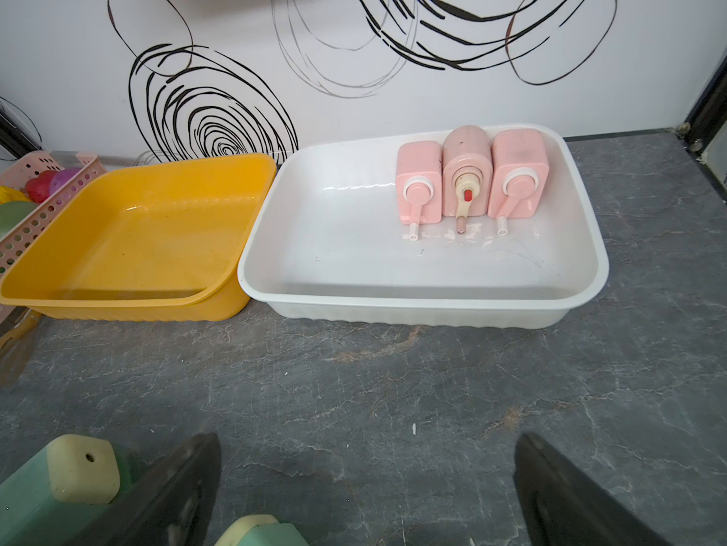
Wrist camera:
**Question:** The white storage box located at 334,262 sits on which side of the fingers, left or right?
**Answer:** left

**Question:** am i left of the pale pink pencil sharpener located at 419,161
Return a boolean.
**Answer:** true

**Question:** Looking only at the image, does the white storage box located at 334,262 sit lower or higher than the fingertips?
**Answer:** higher

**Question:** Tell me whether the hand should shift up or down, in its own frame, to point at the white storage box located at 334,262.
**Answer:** down

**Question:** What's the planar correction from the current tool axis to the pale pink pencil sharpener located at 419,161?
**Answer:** 6.0 centimeters to the right / 3.7 centimeters up

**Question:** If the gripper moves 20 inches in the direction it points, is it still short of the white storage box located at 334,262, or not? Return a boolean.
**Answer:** false

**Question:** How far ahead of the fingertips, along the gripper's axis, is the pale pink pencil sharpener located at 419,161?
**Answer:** approximately 31.5 centimeters

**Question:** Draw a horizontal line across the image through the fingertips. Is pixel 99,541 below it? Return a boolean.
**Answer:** true

